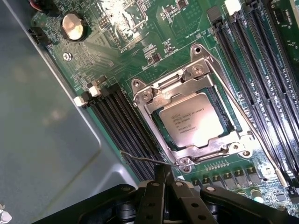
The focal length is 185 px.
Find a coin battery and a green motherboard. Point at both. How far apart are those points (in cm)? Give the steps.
Coin battery: pixel (73, 26), depth: about 14.9 cm
Green motherboard: pixel (116, 41), depth: about 14.9 cm
Difference across the image: about 3.8 cm
Depth difference = 14.9 - 14.9 = 0.0 cm
Straight-line distance = sqrt(difference across the image^2 + depth difference^2) = sqrt(3.8^2 + 0.0^2) = 3.8 cm
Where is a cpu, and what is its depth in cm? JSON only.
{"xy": [194, 123], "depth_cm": 14.9}
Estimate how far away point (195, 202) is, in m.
0.084
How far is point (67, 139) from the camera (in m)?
0.158
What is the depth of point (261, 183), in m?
0.162
